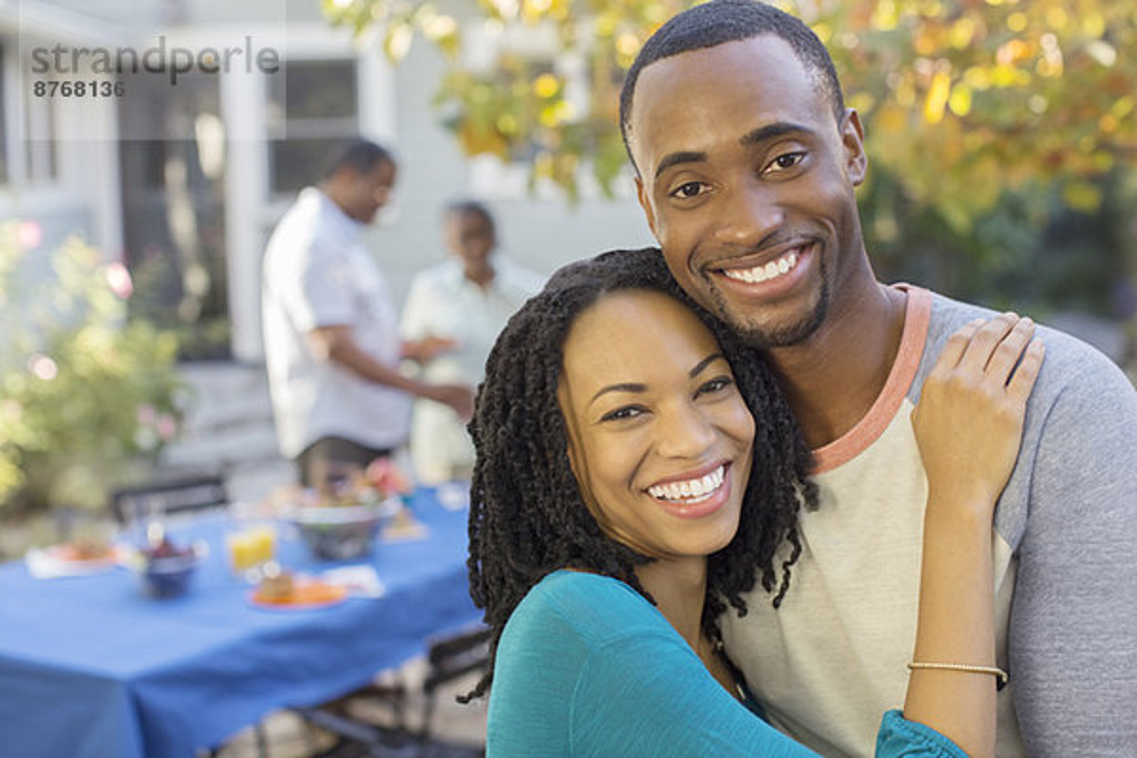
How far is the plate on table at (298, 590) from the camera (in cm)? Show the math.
Endpoints: (254, 588), (346, 594)
True size ≈ 27.7 cm
Apparent size = √((346 − 254)² + (594 − 588)²) = 92 px
Focal length ≈ 1240 px
Distance from the camera = focal length × true size ÷ apparent size = 1240 × 27.7 ÷ 92 = 373.3 cm
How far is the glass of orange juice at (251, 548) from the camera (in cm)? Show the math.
Endpoints: (228, 552), (276, 536)
True size ≈ 16.4 cm
Apparent size = √((276 − 228)² + (552 − 536)²) = 51 px
Distance from the camera = focal length × true size ÷ apparent size = 1240 × 16.4 ÷ 51 = 398.7 cm
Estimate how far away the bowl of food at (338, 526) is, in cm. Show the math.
Endpoints: (291, 519), (398, 509)
True size ≈ 36.6 cm
Apparent size = √((398 − 291)² + (519 − 509)²) = 107 px
Distance from the camera = focal length × true size ÷ apparent size = 1240 × 36.6 ÷ 107 = 424.1 cm
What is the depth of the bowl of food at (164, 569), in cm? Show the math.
Endpoints: (166, 538), (166, 599)
True size ≈ 18.5 cm
Apparent size = 599 − 538 = 61 px
Distance from the camera = focal length × true size ÷ apparent size = 1240 × 18.5 ÷ 61 = 376.1 cm
